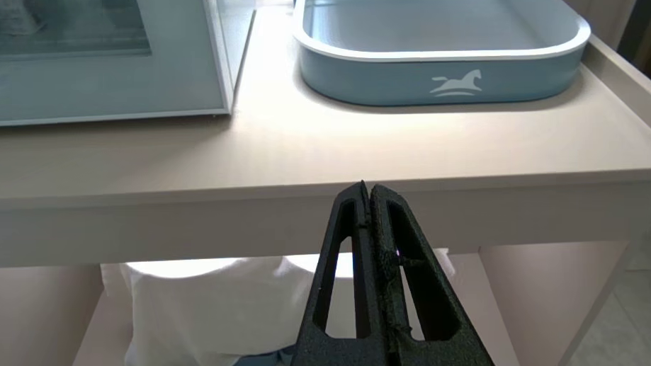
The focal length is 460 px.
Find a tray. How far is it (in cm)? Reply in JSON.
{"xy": [419, 36], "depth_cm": 65.1}
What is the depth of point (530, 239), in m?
0.488
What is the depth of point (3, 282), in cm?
67.2
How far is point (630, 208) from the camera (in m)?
0.464
